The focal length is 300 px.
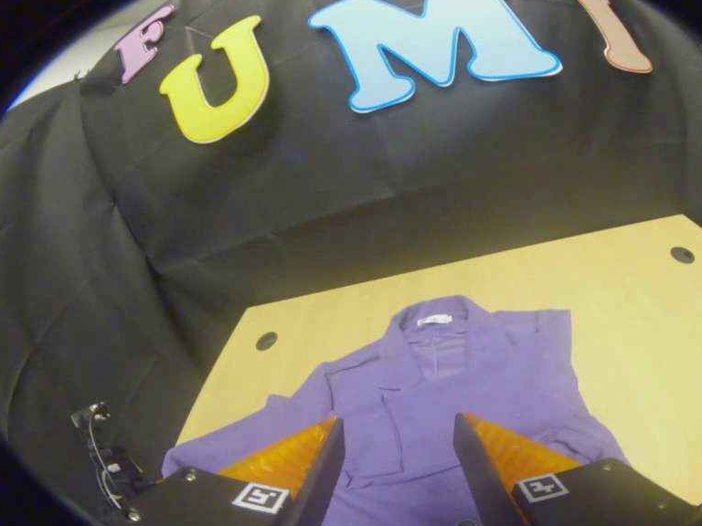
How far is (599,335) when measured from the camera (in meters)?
0.27

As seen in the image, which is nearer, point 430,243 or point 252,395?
point 252,395

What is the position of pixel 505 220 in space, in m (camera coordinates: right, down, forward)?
(0.290, -0.098, 0.497)

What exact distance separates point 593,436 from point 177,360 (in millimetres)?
1016

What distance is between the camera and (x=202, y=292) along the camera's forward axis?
796 millimetres

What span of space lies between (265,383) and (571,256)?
0.62 meters

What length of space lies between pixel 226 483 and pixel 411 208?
0.53 meters

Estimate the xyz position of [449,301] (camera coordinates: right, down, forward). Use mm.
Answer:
(153, 68, 435)

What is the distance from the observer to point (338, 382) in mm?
398

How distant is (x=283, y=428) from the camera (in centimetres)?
34.4

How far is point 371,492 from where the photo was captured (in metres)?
0.21

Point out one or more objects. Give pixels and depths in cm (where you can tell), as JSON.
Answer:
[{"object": "purple garment", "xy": [434, 382], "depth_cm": 32.2}, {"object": "table", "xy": [681, 352]}]

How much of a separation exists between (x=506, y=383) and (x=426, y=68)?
52.9cm

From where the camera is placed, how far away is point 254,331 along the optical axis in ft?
2.15

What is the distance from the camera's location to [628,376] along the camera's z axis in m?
0.20

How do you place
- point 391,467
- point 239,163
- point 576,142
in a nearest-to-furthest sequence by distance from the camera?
point 391,467, point 576,142, point 239,163

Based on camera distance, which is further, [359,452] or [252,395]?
[252,395]

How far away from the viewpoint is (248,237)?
645mm
